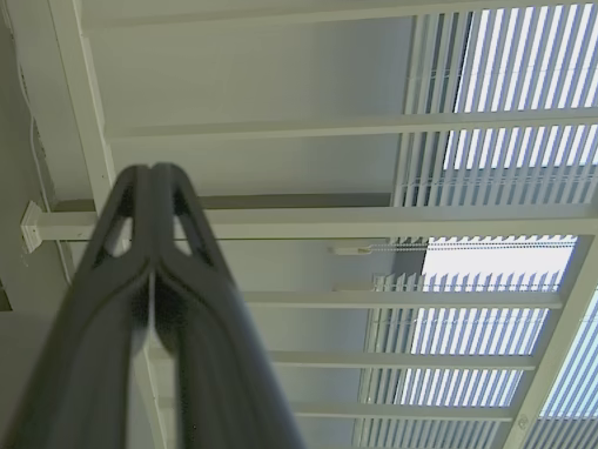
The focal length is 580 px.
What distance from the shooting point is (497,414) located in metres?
1.445

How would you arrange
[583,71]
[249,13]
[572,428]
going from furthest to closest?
[572,428] > [583,71] > [249,13]

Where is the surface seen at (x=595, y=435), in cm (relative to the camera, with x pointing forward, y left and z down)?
(172.5, -70.9, 51.3)

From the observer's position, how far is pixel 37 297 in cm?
106.0

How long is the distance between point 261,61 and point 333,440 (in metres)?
0.994

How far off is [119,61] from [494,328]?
0.922 metres

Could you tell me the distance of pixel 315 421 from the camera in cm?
149.0

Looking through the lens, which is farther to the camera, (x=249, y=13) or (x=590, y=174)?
(x=590, y=174)

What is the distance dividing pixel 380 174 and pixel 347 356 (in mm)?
409

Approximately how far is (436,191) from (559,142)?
0.656 feet

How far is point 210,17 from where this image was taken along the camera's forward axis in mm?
773

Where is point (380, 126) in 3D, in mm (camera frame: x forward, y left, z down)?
(938, -120, -152)

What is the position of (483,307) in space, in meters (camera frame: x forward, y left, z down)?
(1.258, -0.336, 0.151)

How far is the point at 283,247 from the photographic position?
125.2 cm

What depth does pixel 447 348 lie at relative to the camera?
1.369 m

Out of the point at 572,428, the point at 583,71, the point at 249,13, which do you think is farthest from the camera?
the point at 572,428

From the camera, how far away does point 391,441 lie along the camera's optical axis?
1.543 metres

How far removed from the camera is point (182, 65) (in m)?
0.940

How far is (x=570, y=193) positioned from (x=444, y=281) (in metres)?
0.272

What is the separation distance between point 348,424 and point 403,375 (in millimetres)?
207

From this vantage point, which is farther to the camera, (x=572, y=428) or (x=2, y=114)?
(x=572, y=428)

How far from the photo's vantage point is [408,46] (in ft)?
3.181

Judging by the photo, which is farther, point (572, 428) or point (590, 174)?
point (572, 428)
